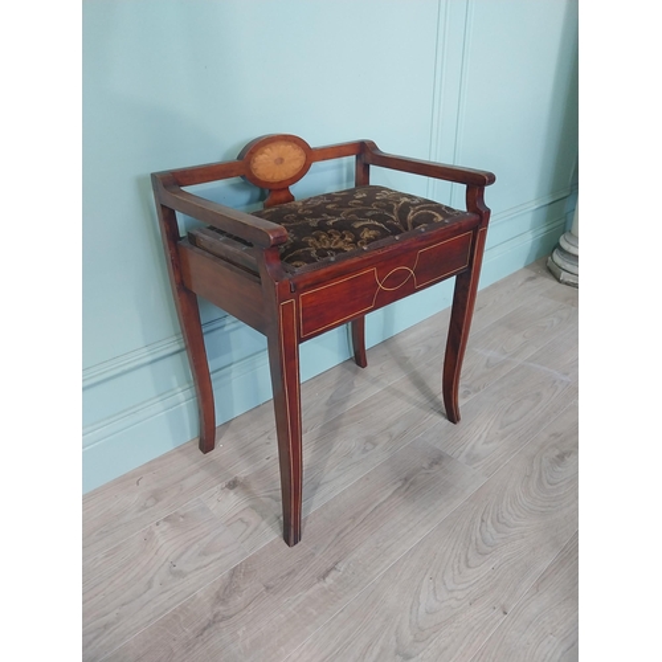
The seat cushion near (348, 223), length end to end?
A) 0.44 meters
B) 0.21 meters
A
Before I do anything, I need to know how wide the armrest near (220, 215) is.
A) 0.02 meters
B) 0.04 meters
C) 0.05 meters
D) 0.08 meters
B
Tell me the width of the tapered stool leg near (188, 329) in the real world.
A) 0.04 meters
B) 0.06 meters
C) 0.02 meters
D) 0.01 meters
A
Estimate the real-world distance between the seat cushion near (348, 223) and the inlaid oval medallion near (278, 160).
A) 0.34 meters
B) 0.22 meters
B
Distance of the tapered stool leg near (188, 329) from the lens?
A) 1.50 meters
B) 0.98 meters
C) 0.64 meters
A
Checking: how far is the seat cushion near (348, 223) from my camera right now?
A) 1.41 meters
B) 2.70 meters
A
